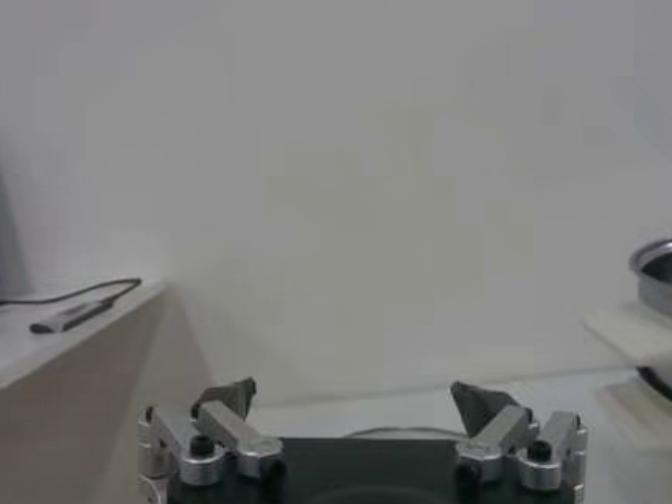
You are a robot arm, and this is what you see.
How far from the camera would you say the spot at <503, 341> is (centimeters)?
68.4 cm from the camera.

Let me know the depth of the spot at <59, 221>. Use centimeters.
It's 70.9 cm away.

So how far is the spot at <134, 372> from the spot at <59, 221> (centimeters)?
It's about 23.7 cm.

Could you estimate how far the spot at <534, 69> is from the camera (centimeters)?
Estimated at 63.3 cm.

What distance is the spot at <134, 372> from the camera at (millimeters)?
737 mm or so.

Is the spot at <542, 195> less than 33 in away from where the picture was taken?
Yes

